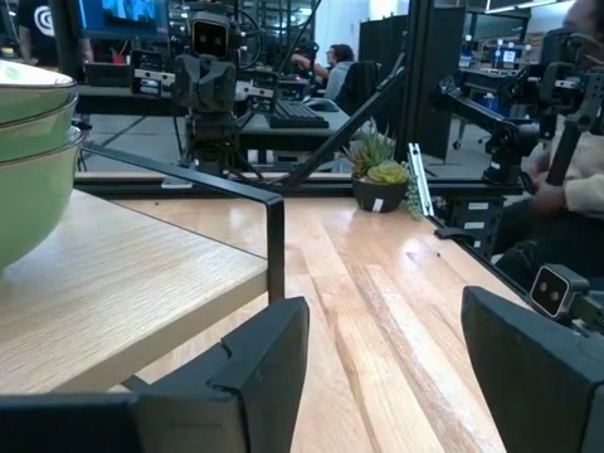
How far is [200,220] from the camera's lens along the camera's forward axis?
63.9cm

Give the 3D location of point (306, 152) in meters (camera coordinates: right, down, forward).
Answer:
(0.014, -0.195, 1.086)

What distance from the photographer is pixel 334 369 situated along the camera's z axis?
0.341 m

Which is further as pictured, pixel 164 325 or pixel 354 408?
pixel 354 408

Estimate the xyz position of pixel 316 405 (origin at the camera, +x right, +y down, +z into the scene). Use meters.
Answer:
(0.011, 0.135, 0.304)

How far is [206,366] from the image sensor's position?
67 mm

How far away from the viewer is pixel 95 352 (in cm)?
13.5

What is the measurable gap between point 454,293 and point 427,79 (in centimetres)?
43.5

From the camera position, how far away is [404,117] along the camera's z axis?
0.732 meters

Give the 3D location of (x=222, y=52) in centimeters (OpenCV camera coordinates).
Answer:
(-10.5, -23.2, 55.7)

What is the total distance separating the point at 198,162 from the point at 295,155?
0.400 m

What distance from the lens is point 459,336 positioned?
1.247 ft

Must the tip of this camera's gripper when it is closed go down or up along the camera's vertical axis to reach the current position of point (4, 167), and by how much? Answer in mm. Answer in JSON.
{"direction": "up", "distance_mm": 37}

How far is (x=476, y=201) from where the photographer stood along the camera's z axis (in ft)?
2.658

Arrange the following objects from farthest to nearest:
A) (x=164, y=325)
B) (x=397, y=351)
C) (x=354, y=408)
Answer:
(x=397, y=351) → (x=354, y=408) → (x=164, y=325)

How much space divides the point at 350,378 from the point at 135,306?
0.728 feet

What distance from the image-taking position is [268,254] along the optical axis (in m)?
0.189

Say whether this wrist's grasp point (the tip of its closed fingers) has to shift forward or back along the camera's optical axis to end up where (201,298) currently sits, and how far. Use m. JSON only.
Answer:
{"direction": "forward", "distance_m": 0.057}

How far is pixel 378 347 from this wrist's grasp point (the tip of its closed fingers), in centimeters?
27.7

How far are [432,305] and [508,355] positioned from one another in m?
0.374

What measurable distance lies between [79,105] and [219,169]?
52.8cm

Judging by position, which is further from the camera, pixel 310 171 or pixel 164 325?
pixel 310 171

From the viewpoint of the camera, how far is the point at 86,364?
0.426ft

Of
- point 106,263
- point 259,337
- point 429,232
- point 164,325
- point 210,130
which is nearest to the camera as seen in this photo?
point 259,337

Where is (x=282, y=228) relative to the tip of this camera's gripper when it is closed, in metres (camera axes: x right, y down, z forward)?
(-0.030, -0.019, 0.079)

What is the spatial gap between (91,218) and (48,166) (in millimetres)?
105

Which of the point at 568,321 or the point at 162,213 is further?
the point at 162,213
